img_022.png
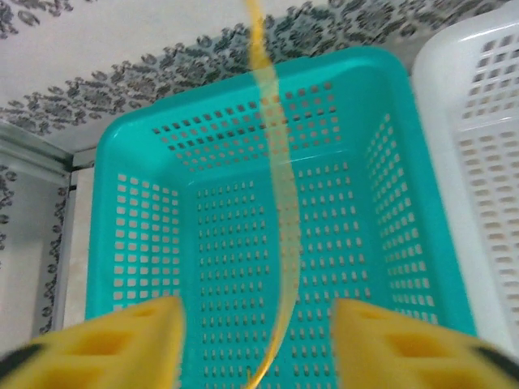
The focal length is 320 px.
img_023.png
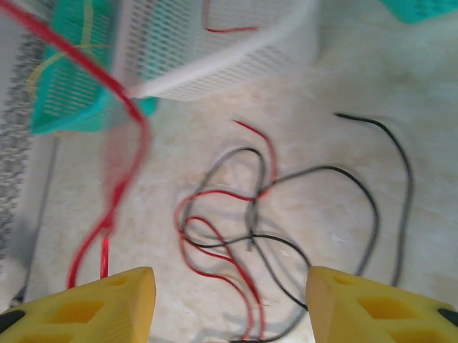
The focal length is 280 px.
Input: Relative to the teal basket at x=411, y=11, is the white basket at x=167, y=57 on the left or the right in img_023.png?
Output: left
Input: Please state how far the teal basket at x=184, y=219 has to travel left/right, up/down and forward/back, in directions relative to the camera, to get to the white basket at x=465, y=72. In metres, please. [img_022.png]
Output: right 0.232 m, up 0.116 m, back 0.122 m
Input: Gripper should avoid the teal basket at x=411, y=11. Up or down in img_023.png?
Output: down
